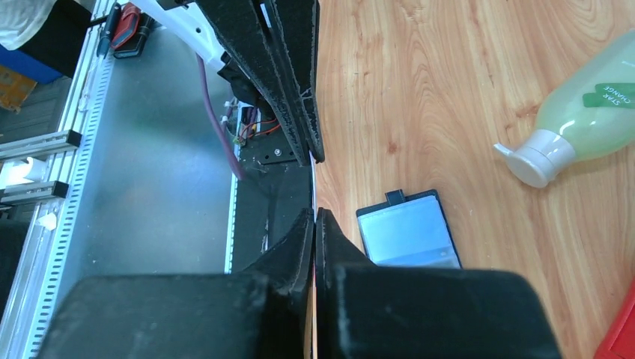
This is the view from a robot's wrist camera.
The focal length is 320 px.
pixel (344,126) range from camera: 47 cm.
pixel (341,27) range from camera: 53 cm.
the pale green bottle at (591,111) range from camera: 31 cm.
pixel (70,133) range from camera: 63 cm.
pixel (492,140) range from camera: 39 cm.
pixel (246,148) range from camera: 51 cm.
